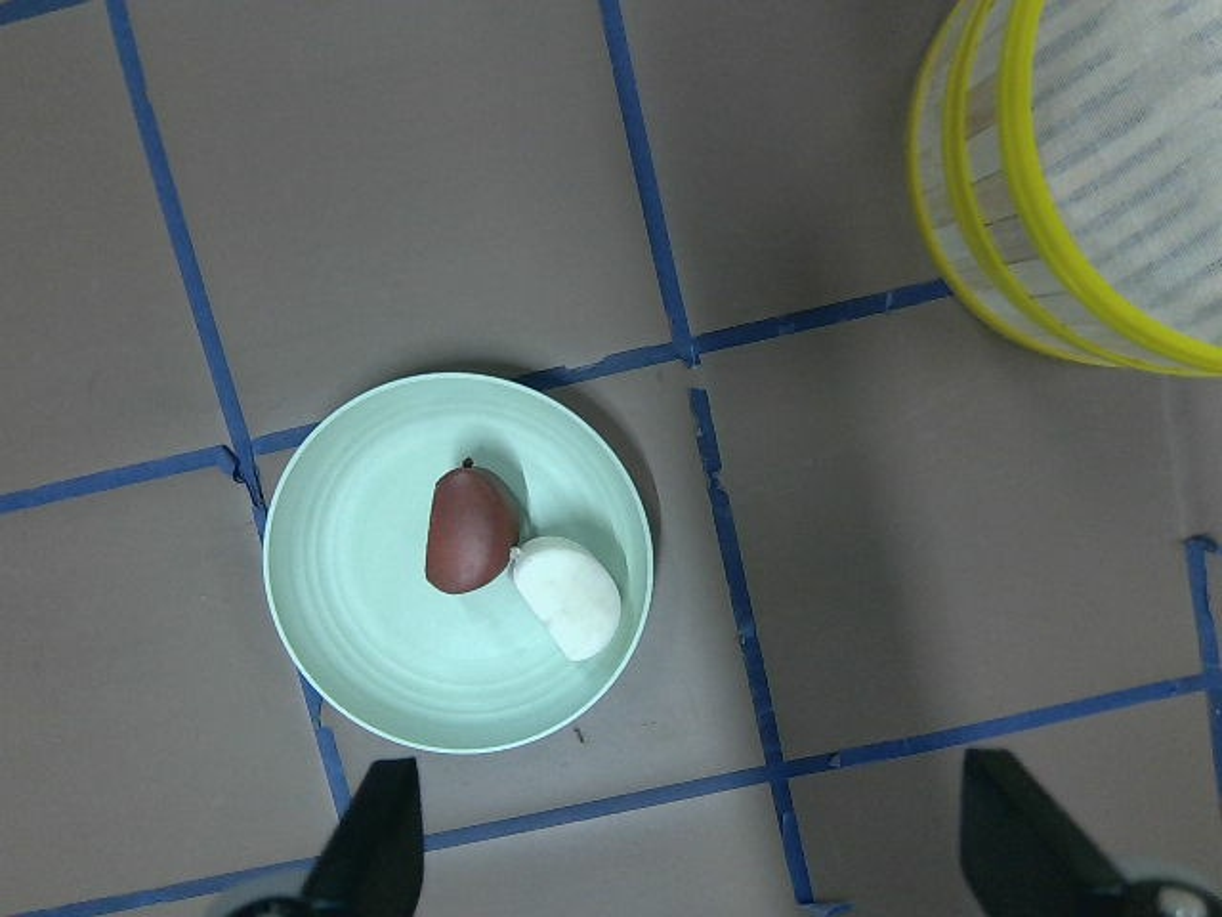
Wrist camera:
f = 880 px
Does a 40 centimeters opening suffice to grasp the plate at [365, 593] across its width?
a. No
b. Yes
b. Yes
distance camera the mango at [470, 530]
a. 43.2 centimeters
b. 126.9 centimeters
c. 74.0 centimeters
a. 43.2 centimeters
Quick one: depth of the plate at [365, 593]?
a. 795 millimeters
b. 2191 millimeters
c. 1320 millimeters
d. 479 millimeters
d. 479 millimeters
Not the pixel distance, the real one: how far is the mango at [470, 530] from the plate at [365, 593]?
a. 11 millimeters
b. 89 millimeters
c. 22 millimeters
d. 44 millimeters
b. 89 millimeters
